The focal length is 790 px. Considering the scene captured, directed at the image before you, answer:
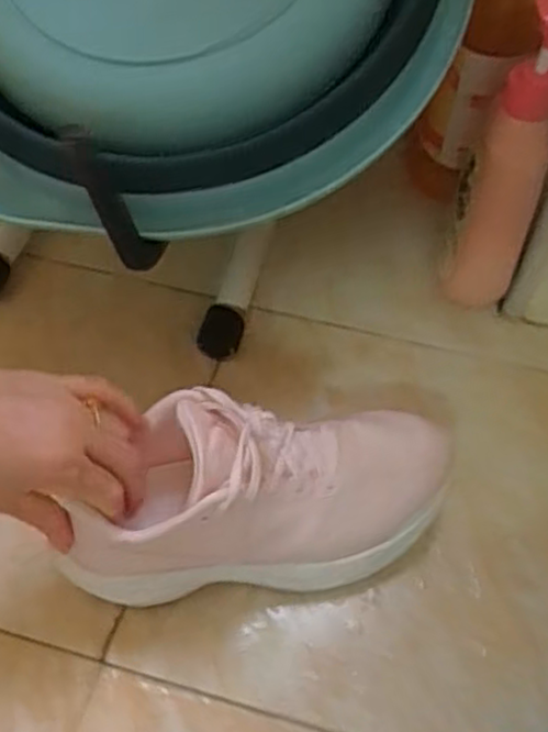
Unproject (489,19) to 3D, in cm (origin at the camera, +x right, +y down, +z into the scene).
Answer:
(15.0, -24.2, 59.2)

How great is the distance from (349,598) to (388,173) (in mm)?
374

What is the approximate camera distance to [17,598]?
0.496 meters

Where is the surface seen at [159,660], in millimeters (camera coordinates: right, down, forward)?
(-71, 182, 476)

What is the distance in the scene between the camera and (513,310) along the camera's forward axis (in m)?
0.636

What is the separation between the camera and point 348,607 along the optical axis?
502 mm

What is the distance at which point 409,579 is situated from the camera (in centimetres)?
51.5

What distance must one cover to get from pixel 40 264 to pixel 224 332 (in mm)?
180

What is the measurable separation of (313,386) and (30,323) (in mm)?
232

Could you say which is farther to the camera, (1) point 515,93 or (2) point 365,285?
(2) point 365,285

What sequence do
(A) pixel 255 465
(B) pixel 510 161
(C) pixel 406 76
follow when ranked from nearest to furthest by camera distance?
(A) pixel 255 465, (C) pixel 406 76, (B) pixel 510 161

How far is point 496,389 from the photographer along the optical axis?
60.5cm

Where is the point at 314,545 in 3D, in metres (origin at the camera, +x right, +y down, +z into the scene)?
(0.025, 0.109, 0.478)

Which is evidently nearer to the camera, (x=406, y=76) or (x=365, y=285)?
(x=406, y=76)

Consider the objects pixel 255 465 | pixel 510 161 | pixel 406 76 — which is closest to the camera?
pixel 255 465

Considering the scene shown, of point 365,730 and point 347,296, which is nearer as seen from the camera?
point 365,730

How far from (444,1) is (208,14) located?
0.142m

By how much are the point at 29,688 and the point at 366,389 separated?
31.5 cm

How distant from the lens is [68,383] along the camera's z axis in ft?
1.425

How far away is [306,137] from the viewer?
48.1 centimetres

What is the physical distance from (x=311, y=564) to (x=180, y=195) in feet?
0.779

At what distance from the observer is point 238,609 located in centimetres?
49.2

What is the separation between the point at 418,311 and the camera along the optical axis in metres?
0.643
